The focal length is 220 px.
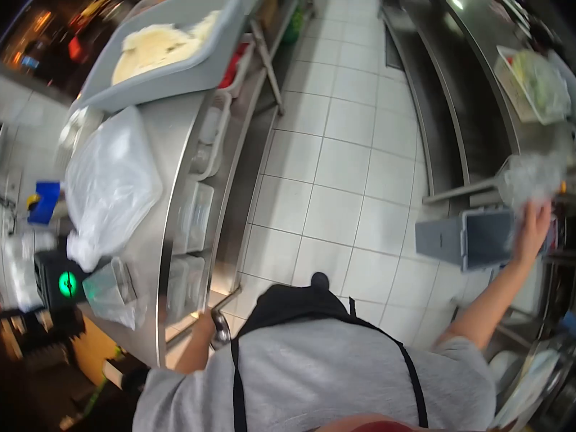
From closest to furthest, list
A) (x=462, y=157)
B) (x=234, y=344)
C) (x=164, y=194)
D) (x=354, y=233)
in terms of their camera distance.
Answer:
(x=234, y=344)
(x=164, y=194)
(x=462, y=157)
(x=354, y=233)

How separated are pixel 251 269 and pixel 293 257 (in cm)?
26.5

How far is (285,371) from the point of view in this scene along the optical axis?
17.8 centimetres

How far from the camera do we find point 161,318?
45.7cm

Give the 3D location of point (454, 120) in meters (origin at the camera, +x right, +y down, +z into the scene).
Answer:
(0.757, -0.440, 0.725)

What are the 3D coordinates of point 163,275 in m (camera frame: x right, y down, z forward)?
(-0.298, 0.142, 0.453)

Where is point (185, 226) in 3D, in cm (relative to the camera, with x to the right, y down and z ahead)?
(-32.3, 3.4, 64.8)

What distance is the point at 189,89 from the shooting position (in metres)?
0.420

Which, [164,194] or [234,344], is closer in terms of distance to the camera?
[234,344]

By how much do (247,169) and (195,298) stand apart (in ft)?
2.307

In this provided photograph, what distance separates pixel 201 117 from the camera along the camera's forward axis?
469 mm

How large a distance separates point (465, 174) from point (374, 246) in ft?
2.172

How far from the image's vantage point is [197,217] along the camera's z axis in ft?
2.486

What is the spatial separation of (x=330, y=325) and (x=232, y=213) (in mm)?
974

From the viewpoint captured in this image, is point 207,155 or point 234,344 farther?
point 207,155

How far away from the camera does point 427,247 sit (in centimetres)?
115.6

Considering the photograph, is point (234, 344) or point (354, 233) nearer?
point (234, 344)

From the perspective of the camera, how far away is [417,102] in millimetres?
1087

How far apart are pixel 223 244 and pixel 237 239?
0.270 feet

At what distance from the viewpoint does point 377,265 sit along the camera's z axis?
1.198 metres

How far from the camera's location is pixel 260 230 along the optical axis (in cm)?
129.9

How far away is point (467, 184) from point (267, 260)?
112.8 centimetres

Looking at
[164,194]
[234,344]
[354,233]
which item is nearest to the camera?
[234,344]
